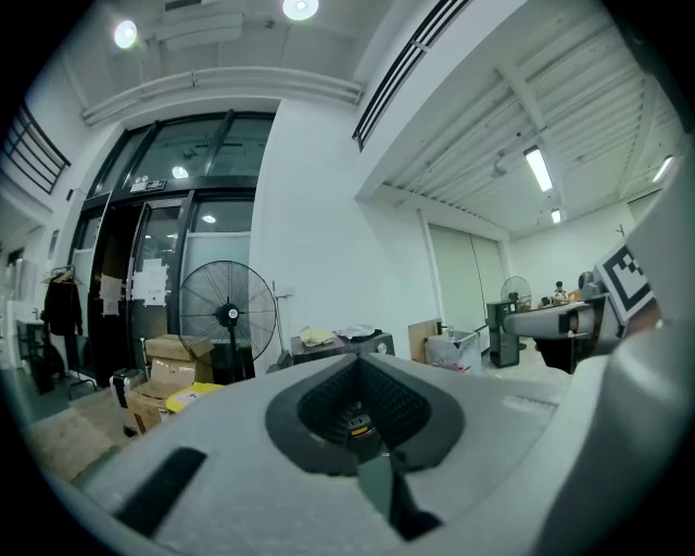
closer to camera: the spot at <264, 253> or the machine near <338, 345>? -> the machine near <338, 345>
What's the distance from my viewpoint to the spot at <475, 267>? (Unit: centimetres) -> around 298.1 centimetres
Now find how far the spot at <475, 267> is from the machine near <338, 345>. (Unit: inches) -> around 136.8 inches
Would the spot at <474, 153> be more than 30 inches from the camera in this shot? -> yep
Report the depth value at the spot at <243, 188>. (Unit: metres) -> around 1.653 metres
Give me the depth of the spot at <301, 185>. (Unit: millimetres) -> around 1710 millimetres
